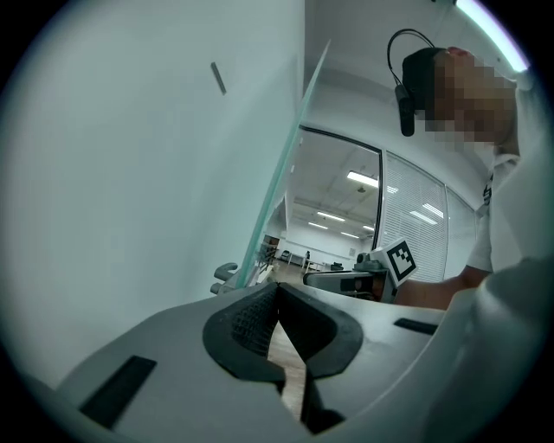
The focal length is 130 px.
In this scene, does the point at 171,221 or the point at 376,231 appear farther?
the point at 376,231

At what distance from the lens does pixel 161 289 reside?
22.4cm

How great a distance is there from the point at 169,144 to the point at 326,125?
1495 millimetres

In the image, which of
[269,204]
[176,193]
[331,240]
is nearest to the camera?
[269,204]

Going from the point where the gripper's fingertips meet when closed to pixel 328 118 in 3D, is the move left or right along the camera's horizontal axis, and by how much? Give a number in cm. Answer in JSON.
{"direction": "right", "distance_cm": 56.1}

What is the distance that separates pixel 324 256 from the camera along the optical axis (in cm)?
463.3

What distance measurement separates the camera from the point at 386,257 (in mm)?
165

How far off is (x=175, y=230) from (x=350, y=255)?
5389 mm

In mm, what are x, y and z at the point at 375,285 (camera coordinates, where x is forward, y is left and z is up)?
(165, -155, -103)

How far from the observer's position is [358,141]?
110.8cm

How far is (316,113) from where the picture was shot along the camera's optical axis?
46.58 inches

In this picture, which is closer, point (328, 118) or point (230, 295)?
point (230, 295)

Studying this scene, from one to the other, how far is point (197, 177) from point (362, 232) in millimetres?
5434

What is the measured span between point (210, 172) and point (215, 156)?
0.045 m

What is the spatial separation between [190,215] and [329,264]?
16.699 feet

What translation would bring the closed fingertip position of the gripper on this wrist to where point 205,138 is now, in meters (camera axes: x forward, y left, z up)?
(0.139, 0.170, 0.243)

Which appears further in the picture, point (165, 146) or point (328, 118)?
point (328, 118)

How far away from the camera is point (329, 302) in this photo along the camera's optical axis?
6.7 centimetres

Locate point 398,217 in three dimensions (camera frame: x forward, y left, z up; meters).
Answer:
(0.982, -1.166, 0.029)

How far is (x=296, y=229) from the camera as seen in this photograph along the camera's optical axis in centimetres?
487.2

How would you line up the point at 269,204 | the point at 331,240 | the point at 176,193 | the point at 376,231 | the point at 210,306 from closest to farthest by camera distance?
1. the point at 210,306
2. the point at 269,204
3. the point at 176,193
4. the point at 376,231
5. the point at 331,240

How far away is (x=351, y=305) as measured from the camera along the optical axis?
60 millimetres

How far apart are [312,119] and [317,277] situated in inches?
61.52

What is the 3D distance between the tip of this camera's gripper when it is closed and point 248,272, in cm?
6.0

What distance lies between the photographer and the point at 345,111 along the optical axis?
3.842 feet

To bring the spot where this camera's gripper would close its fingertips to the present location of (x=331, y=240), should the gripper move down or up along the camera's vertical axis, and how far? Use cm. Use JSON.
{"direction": "down", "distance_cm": 67.7}

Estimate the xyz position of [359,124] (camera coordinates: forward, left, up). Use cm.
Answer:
(113.3, -94.2, 109.6)
